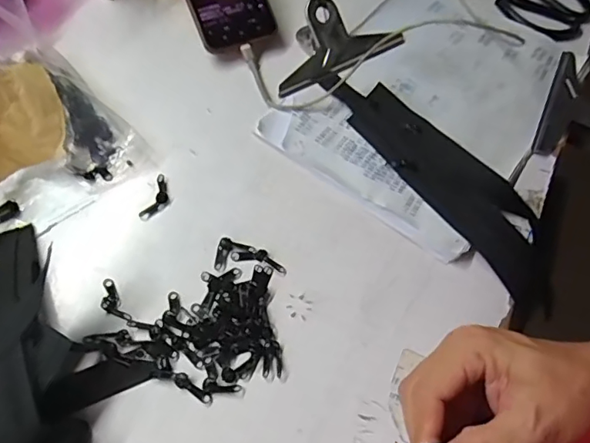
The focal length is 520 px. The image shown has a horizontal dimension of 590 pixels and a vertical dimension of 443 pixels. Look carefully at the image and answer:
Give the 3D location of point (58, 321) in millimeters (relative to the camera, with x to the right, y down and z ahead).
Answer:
(-171, 72, 376)

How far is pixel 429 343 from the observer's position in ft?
1.252

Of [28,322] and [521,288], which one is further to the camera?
[521,288]

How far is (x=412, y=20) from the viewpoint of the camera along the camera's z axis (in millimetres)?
571

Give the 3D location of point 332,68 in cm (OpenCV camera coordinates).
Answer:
(3.6, -14.7, 50.4)

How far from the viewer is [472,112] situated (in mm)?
498

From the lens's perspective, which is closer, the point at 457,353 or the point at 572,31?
the point at 457,353

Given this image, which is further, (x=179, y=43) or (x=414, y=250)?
(x=179, y=43)

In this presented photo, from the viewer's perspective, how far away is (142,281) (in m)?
0.392

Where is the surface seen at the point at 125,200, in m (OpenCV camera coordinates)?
(-0.140, -0.017, 0.431)

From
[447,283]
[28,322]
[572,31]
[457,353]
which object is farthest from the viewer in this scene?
[572,31]

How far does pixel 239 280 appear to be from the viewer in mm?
394

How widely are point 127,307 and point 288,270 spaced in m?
0.123

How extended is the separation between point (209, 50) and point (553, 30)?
1.228ft

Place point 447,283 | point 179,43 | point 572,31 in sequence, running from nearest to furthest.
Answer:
1. point 447,283
2. point 179,43
3. point 572,31

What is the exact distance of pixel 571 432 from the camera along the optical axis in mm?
273

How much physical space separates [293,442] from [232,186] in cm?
21.0

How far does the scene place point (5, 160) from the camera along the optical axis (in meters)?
0.421

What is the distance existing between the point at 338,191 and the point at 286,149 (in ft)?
0.205

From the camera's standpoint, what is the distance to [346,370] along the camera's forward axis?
36.9 centimetres

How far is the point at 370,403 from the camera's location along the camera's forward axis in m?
0.358

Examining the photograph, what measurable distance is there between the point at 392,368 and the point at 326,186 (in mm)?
159

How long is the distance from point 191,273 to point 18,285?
0.390 feet
